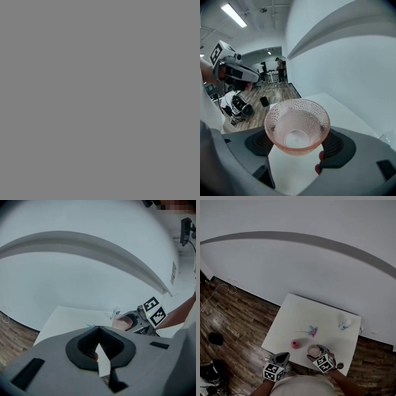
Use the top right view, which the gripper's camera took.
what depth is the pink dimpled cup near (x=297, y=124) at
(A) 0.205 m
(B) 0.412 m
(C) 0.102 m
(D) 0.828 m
(C)
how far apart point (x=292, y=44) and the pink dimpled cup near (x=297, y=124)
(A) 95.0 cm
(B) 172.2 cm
(B)
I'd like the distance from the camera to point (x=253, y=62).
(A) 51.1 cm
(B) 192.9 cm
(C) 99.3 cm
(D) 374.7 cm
(D)
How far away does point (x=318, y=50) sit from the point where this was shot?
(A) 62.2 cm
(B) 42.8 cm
(A)
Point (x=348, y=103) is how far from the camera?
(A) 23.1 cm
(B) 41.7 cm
(B)
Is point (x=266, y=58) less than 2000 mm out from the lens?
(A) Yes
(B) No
(B)
